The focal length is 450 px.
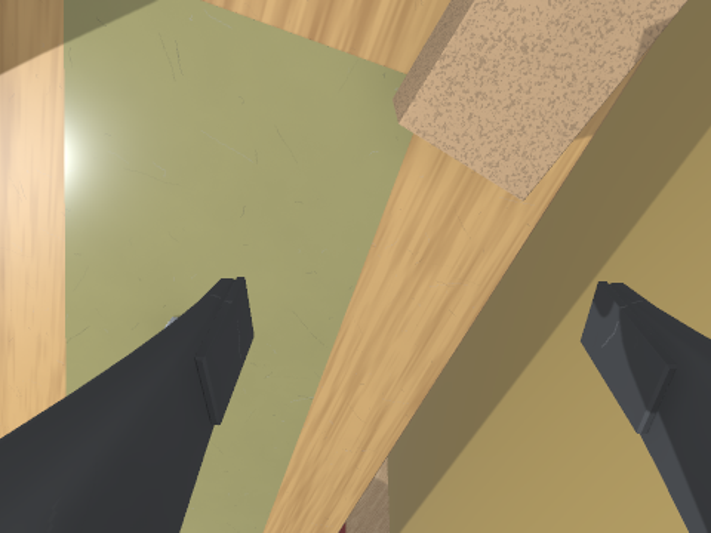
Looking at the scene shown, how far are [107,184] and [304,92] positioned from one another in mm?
143

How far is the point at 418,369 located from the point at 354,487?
0.165 metres

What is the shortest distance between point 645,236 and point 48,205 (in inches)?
27.13

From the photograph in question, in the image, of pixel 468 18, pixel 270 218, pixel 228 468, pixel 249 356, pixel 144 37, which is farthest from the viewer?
pixel 228 468

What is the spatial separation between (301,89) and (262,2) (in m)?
0.047

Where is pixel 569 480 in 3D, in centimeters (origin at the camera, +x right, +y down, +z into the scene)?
(29.2, 29.2, 60.5)

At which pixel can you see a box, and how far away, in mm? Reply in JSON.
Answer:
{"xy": [523, 79], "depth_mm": 191}

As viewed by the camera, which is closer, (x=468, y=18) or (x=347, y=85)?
(x=468, y=18)

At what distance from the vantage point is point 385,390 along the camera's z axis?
377 mm

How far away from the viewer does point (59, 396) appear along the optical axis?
1.282 feet

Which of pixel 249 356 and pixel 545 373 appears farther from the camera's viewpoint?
pixel 545 373

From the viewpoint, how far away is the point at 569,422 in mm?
640

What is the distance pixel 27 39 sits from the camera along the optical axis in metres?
0.253

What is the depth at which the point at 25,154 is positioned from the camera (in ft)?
0.937

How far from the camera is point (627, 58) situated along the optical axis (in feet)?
0.610

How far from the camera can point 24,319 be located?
350mm

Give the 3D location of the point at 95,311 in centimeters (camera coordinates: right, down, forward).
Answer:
(-19.8, 3.5, 34.5)

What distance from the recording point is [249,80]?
25.9cm
